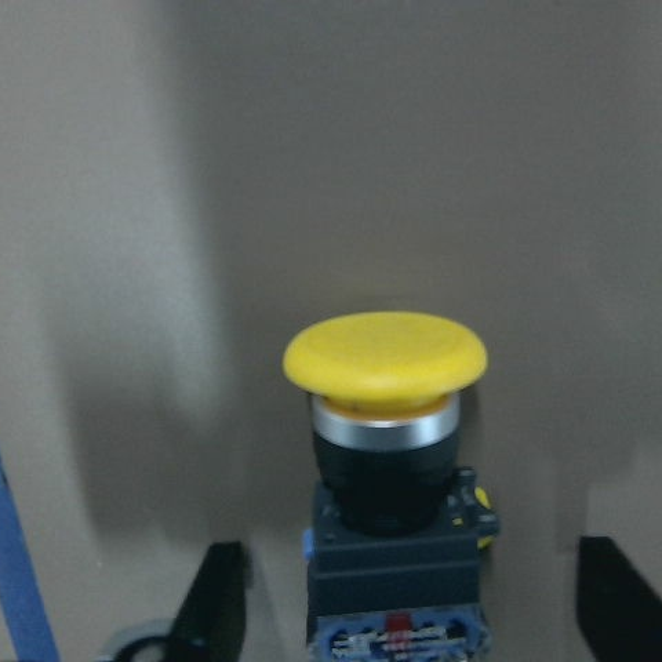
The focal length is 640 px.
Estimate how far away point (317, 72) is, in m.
0.139
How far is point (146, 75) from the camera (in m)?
0.138
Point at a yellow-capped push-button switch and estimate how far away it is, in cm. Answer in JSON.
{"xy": [373, 362], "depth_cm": 12.2}
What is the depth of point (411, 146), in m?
0.142
